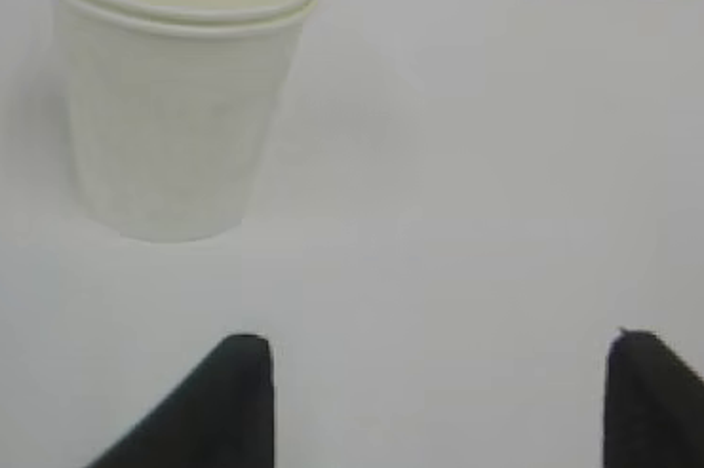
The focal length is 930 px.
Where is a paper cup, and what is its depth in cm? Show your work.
Position in the image: (177, 65)
Edges: (59, 65), (290, 65)
Apparent size = 290 - 59 = 231 px
True size ≈ 6.1 cm
Depth = focal length * true size / apparent size = 930 * 6.1 / 231 = 24.6 cm
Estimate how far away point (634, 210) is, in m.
0.346
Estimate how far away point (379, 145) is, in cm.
34.4
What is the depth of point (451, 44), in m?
0.416
